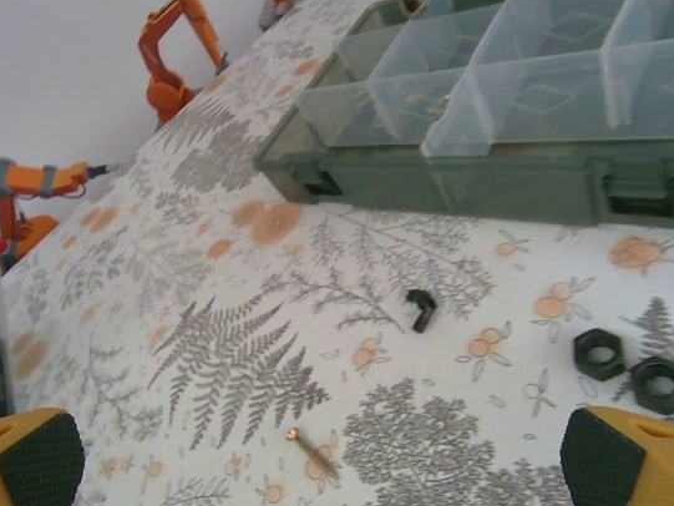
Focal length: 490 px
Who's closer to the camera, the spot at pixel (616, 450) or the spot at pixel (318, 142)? spot at pixel (616, 450)
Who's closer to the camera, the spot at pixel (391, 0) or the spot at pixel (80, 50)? spot at pixel (391, 0)
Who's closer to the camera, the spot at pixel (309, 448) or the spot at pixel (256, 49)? spot at pixel (309, 448)
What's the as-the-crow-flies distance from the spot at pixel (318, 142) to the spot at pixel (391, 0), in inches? 5.7
